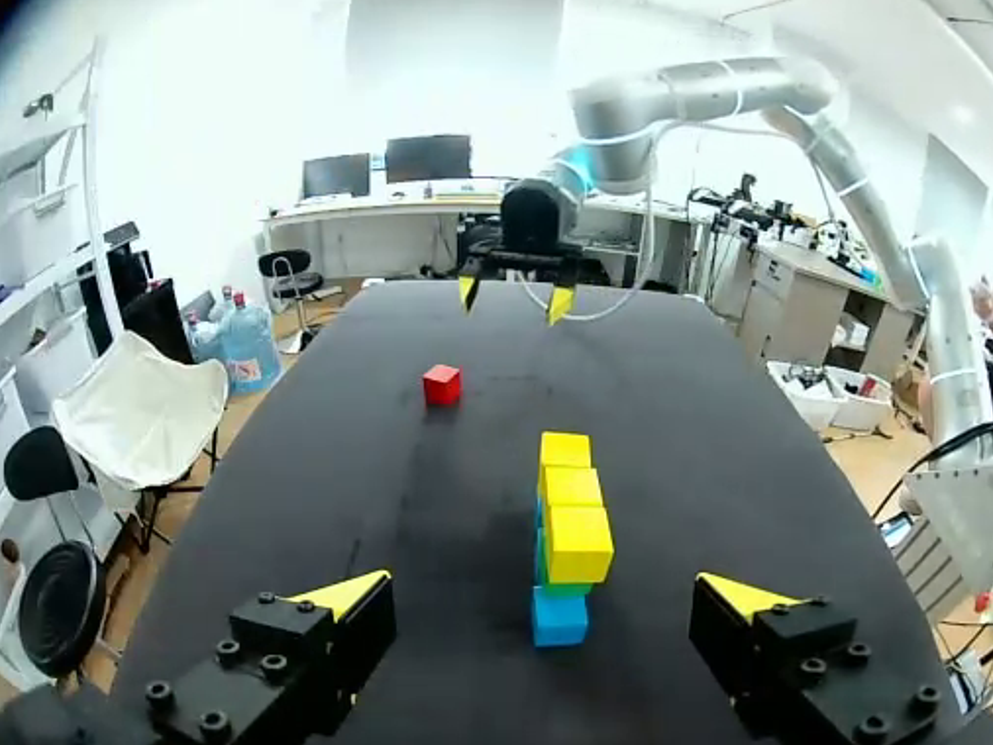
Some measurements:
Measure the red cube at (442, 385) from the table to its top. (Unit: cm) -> ~3.1 cm
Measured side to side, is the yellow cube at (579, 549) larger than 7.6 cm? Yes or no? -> no
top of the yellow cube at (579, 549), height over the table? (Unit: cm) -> ~9.0 cm
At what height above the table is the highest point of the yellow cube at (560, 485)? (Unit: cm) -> ~9.0 cm
